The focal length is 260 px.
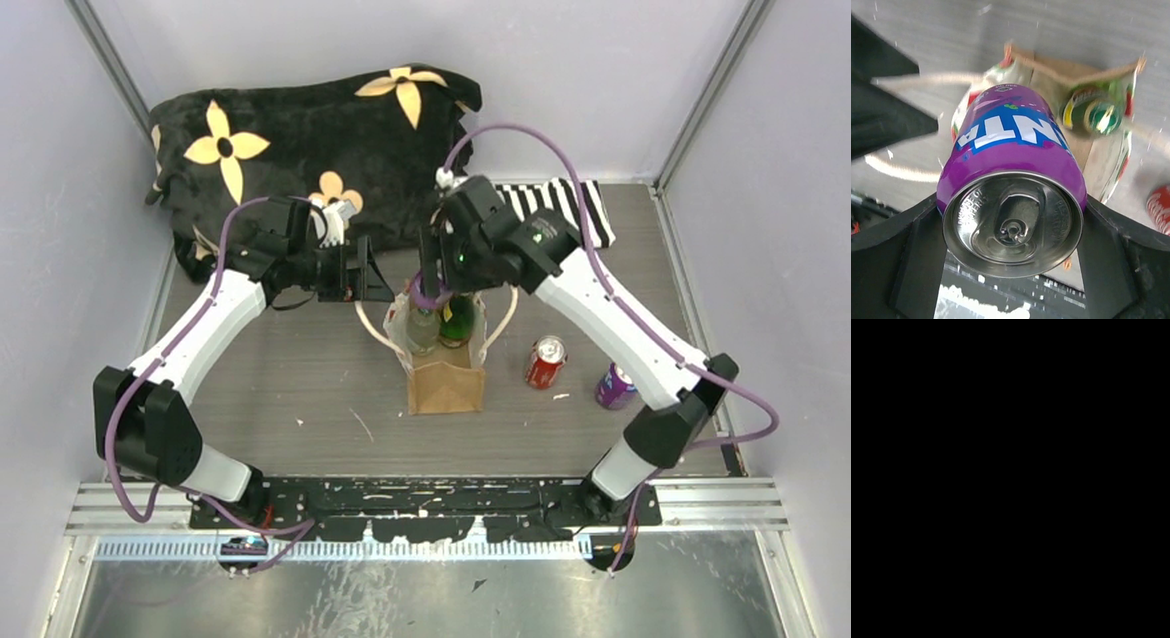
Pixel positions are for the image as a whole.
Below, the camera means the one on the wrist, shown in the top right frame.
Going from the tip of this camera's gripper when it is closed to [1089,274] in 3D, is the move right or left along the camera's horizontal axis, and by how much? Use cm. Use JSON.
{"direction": "right", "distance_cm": 3.5}

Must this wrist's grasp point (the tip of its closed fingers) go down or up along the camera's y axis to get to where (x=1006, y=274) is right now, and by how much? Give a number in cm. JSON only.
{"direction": "down", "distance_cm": 2.8}

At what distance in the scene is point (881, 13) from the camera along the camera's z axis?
42.7 centimetres

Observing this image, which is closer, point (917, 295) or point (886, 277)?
point (886, 277)

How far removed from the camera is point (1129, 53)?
0.352 meters

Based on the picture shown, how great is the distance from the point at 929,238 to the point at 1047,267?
0.052 meters

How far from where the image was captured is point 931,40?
1.364ft

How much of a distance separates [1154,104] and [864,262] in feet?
1.277

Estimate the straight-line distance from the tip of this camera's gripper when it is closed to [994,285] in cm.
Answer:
39.2

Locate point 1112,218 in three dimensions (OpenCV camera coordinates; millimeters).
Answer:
(38, 22, 96)

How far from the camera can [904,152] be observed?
46.8cm

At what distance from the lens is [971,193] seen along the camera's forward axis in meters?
0.093

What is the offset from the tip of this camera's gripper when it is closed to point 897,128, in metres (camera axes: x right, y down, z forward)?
(-0.081, -0.041, 0.037)

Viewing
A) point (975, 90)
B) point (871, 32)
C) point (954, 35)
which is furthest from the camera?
point (954, 35)

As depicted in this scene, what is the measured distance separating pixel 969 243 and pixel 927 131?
0.120m

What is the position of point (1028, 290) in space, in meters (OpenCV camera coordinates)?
(0.033, 0.236, 0.463)

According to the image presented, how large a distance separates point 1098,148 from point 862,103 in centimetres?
29.2

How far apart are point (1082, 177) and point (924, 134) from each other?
0.136m

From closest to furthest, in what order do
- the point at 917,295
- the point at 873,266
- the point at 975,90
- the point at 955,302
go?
the point at 873,266 → the point at 917,295 → the point at 975,90 → the point at 955,302

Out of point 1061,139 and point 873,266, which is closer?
point 873,266

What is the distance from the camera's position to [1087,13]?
0.355 meters

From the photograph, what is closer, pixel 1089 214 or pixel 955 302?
pixel 1089 214

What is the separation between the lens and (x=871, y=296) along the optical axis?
6.9 cm

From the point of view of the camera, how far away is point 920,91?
437 millimetres

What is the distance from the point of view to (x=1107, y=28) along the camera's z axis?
35.2 cm

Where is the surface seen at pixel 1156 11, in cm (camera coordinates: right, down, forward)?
(19.0, -19.3, 33.5)

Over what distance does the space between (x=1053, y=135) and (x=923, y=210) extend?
0.063 m
